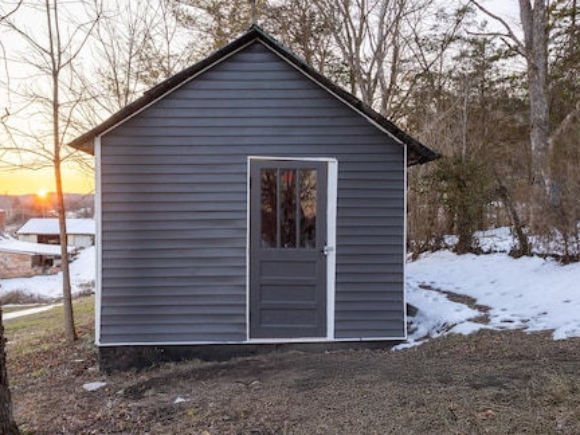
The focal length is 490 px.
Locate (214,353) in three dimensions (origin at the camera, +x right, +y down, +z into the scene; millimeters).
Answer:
(-856, 1533, 5464)

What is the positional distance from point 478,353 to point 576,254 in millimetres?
4120

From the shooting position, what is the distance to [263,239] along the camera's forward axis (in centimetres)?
549

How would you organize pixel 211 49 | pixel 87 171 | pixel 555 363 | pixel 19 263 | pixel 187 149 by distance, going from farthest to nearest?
pixel 19 263, pixel 211 49, pixel 87 171, pixel 187 149, pixel 555 363

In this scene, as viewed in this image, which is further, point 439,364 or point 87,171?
point 87,171

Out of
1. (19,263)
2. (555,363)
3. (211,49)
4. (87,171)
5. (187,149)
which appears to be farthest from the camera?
(19,263)

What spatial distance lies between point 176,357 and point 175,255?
1.15 metres

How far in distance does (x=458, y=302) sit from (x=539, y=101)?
579cm

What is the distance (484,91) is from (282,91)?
11.9 m

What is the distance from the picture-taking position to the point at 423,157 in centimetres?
580

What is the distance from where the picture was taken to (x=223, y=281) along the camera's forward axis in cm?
543

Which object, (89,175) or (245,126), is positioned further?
(89,175)

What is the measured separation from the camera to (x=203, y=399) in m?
4.11

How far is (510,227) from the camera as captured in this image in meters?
9.84

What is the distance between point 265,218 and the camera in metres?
5.49

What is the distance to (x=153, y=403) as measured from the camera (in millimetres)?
4152

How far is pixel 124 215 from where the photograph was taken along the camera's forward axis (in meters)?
5.33

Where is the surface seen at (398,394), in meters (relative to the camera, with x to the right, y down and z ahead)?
(0.85, 1.39, 3.84)

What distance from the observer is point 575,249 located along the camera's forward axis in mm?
7904

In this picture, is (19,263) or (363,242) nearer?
(363,242)

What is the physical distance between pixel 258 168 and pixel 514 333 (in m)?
3.40

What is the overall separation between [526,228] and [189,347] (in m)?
6.76

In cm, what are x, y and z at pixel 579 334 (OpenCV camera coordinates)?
(297, 121, 504)
